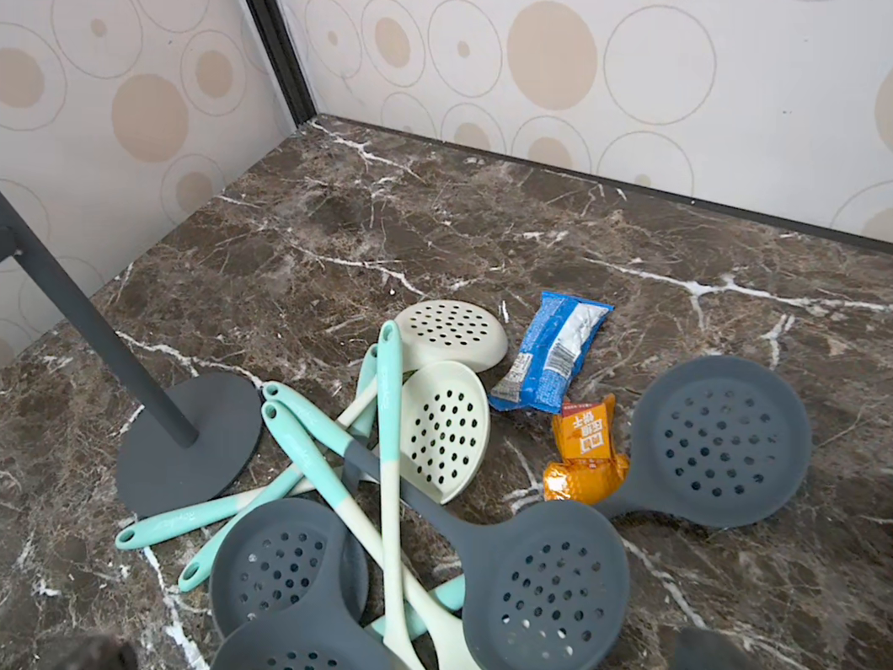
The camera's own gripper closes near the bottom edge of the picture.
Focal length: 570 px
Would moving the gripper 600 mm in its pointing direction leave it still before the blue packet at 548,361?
no

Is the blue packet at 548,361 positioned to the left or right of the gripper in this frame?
right

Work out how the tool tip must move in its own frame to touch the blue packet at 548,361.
111 mm to the right; 123 mm down; 325 mm forward

